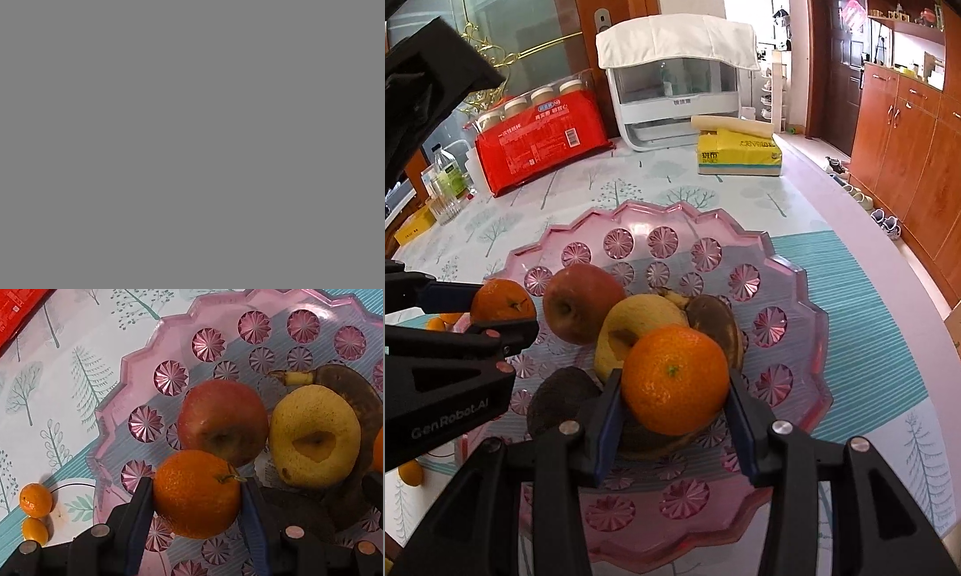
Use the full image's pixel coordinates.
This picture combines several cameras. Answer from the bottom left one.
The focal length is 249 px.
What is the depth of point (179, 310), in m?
0.285
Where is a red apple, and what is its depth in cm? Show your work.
Location: (224, 421)
Edge pixels: (182, 405), (267, 435)
Size in the image = √((267 − 182)² + (435 − 405)²) = 90 px
Physical size ≈ 6.2 cm
Distance from the camera = focal length × physical size ÷ size in the image = 249 × 6.2 ÷ 90 = 17.2 cm
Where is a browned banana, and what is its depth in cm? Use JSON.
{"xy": [353, 391], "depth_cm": 15.6}
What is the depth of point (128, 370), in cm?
18.5
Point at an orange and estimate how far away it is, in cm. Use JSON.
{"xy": [197, 508], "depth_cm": 10.0}
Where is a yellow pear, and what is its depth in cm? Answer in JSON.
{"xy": [315, 435], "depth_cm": 14.2}
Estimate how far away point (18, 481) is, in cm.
27.1
